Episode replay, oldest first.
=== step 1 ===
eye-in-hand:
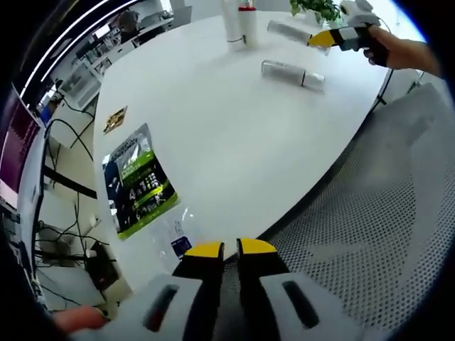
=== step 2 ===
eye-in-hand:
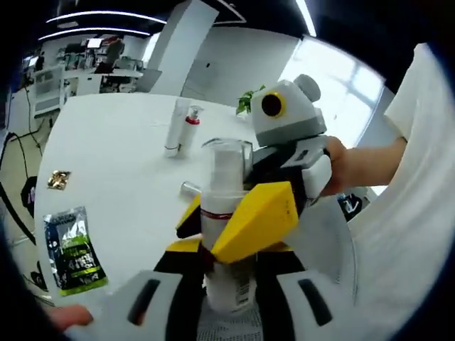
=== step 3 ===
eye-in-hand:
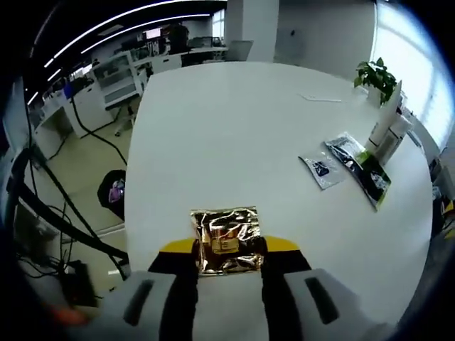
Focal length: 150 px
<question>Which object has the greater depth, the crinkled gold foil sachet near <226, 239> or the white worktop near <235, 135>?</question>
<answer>white worktop</answer>
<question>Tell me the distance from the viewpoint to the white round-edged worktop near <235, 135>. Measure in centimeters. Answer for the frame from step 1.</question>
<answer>19.7</answer>
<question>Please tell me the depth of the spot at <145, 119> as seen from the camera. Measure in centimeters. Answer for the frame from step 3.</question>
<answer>27.1</answer>
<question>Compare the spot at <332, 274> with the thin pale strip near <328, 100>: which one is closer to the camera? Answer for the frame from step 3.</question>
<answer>spot at <332, 274></answer>
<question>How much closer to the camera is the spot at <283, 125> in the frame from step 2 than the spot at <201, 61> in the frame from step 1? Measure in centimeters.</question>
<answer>16.2</answer>
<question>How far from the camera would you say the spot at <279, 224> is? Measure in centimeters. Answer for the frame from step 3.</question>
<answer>14.1</answer>
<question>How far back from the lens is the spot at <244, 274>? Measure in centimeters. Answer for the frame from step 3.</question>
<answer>11.1</answer>
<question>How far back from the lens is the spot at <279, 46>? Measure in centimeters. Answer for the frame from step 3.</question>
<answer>236.1</answer>
